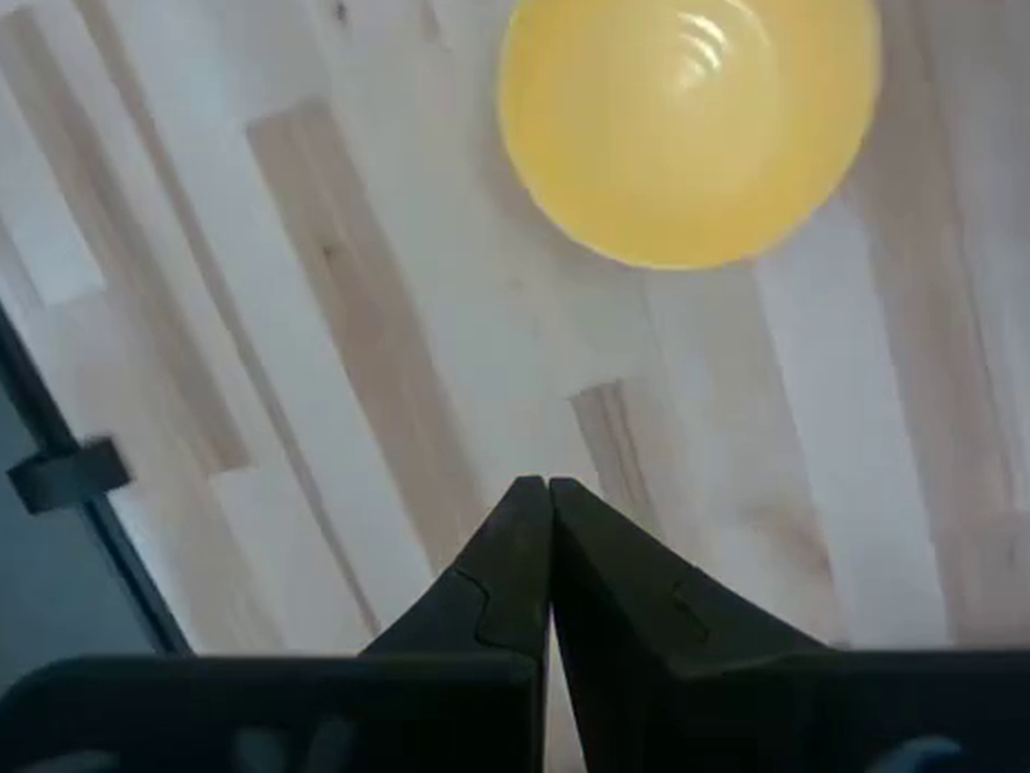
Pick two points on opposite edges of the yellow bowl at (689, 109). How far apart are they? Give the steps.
Physical size ≈ 11.8 cm
Edges: (501, 122), (869, 122)
Size in pixels = 869 − 501 = 368 px
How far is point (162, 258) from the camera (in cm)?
31.5
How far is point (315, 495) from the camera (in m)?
0.343
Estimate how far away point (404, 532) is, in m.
0.345
